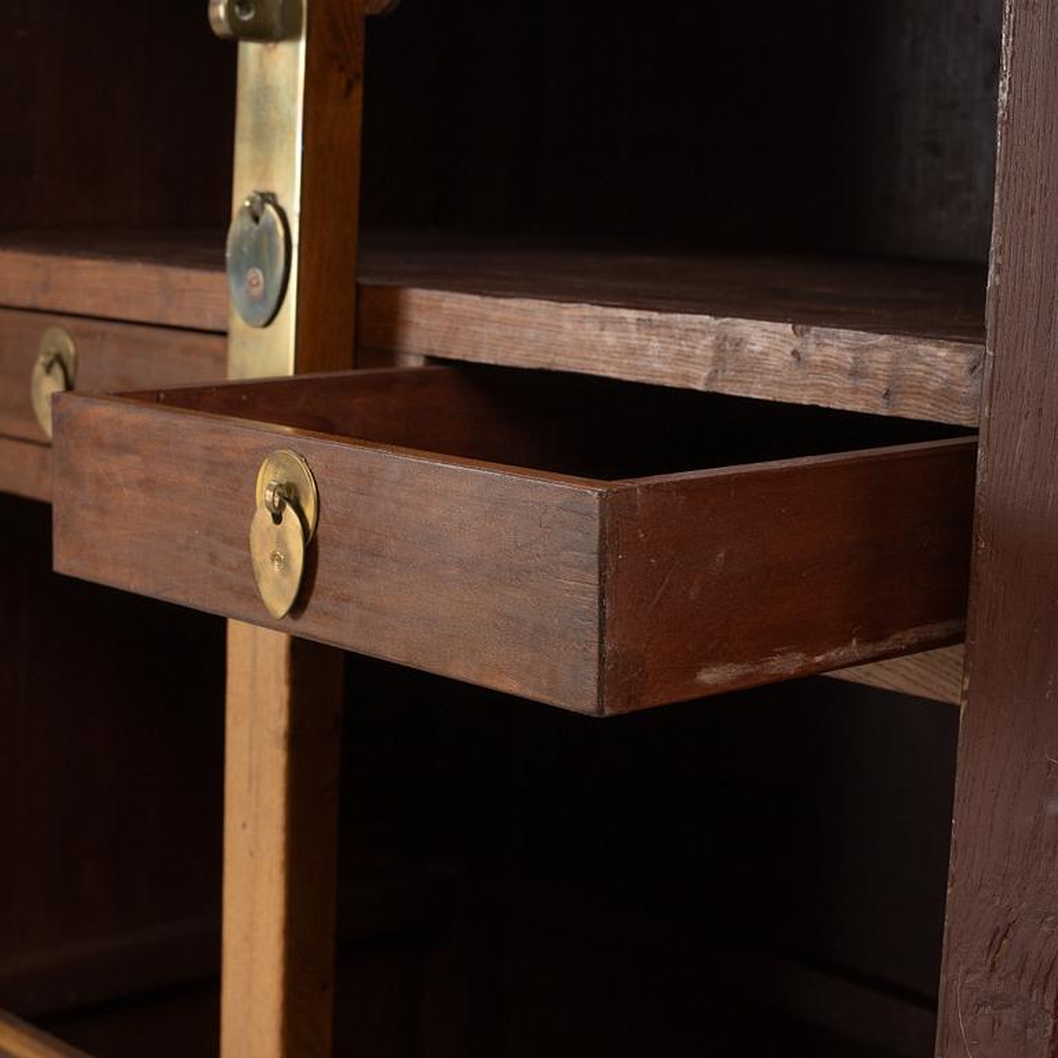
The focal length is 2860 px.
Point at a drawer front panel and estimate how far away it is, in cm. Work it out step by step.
Location: (364, 553)
Edge pixels: (58, 470), (595, 610)
Size in the image = sqrt((595 - 58)**2 + (610 - 470)**2) = 555 px
True size ~ 31.7 cm
Depth = focal length * true size / size in the image = 2860 * 31.7 / 555 = 163.4 cm
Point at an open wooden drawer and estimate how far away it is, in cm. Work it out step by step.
Location: (536, 524)
Edge pixels: (61, 489), (963, 558)
Size in the image = sqrt((963 - 61)**2 + (558 - 489)**2) = 905 px
True size ~ 51.5 cm
Depth = focal length * true size / size in the image = 2860 * 51.5 / 905 = 162.8 cm
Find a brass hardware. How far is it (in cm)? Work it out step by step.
Location: (283, 529)
Edge pixels: (276, 617), (288, 452)
Size in the image = sqrt((288 - 276)**2 + (617 - 452)**2) = 165 px
True size ~ 9.7 cm
Depth = focal length * true size / size in the image = 2860 * 9.7 / 165 = 168.1 cm
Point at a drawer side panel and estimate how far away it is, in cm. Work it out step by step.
Location: (783, 571)
Edge pixels: (609, 620), (970, 518)
Size in the image = sqrt((970 - 609)**2 + (620 - 518)**2) = 375 px
True size ~ 20.5 cm
Depth = focal length * true size / size in the image = 2860 * 20.5 / 375 = 156.3 cm
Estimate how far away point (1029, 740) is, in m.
1.662
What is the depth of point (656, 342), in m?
1.862
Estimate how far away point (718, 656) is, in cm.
154.4
